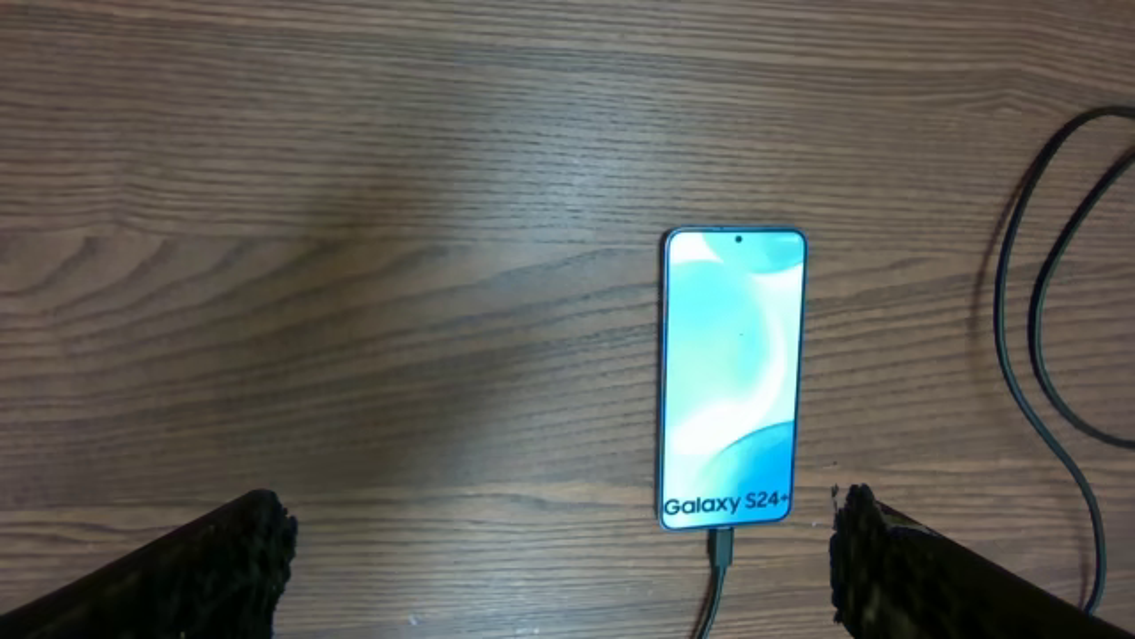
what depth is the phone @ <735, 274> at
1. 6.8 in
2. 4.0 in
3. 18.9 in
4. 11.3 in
4.
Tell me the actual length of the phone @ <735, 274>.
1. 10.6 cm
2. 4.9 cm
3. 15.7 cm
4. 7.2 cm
3.
